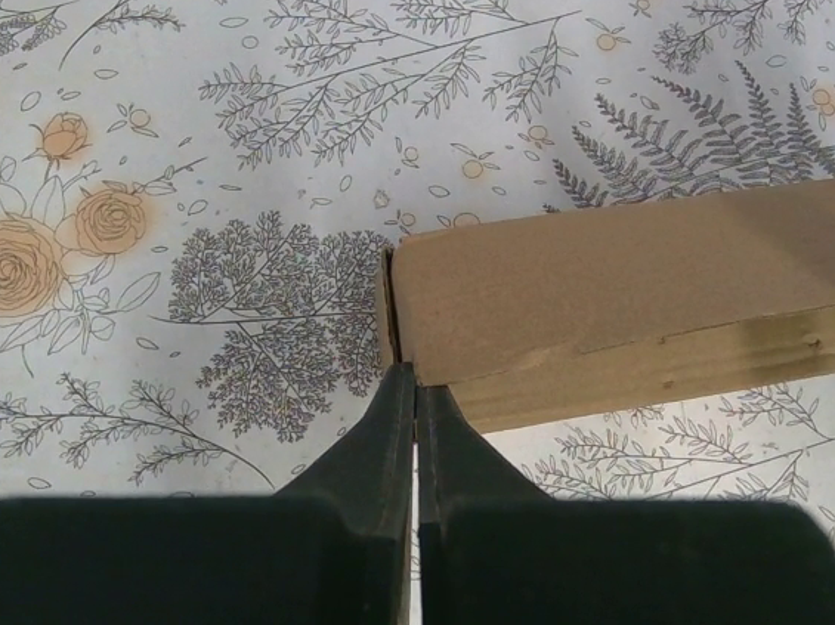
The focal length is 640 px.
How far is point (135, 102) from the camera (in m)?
0.256
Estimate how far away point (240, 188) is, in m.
0.256
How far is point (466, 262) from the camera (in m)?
0.158
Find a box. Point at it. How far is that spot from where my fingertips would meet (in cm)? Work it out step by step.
Where the fingertips would meet: pixel (420, 383), depth ~ 14.9 cm
Box: pixel (594, 311), depth ~ 14.3 cm
Forward = object depth - fingertip depth = 14.3 - 14.9 = -0.6 cm
Right of the fingertips ~ 3.9 cm
Down from the fingertips ~ -1.7 cm
Straight-line distance = sqrt(forward**2 + right**2 + down**2) = sqrt((-0.6)**2 + 3.9**2 + (-1.7)**2) = 4.3 cm
